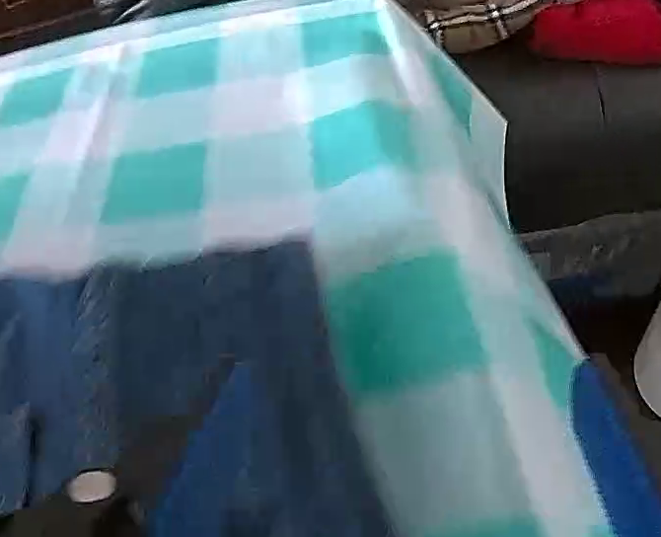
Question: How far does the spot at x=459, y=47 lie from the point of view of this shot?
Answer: 62.7 centimetres

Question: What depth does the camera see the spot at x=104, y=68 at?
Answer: 40.3 centimetres

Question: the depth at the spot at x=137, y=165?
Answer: 33.0 centimetres

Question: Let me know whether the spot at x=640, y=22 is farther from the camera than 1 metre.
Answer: No

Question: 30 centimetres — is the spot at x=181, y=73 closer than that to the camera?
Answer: No

